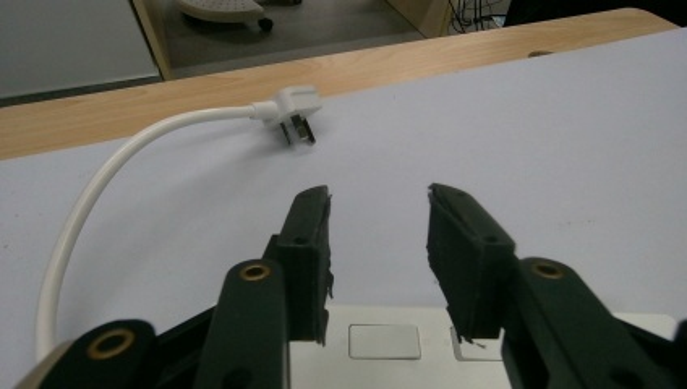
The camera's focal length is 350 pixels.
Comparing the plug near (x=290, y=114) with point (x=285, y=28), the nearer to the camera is the plug near (x=290, y=114).
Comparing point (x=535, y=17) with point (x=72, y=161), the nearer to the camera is point (x=72, y=161).
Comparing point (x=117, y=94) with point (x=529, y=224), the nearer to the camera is point (x=529, y=224).
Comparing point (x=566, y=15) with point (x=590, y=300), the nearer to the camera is point (x=590, y=300).
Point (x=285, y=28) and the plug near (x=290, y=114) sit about one thousand six hundred twenty-nine millimetres from each other.
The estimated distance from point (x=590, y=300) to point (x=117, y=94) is three hundred seventy-one millimetres.
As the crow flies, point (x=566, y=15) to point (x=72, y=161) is one thousand three hundred eighty-five millimetres.
